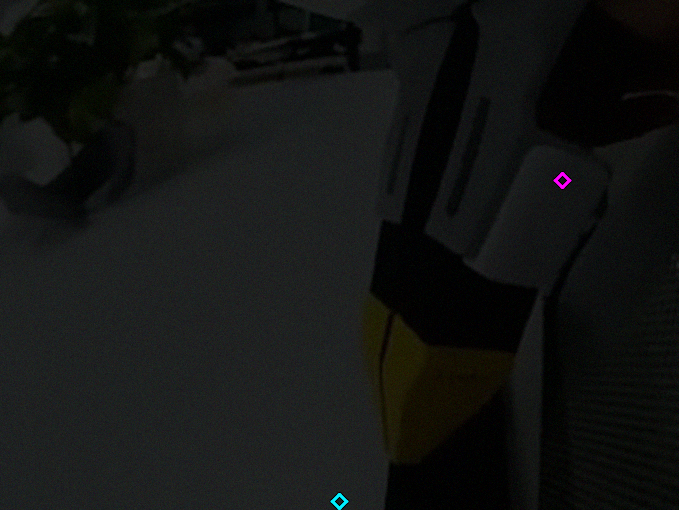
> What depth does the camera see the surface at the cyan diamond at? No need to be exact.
Approximately 16 cm.
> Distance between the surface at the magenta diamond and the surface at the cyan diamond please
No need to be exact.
Straight line: 13 cm.
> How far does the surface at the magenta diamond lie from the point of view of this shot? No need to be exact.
About 9 cm from the camera.
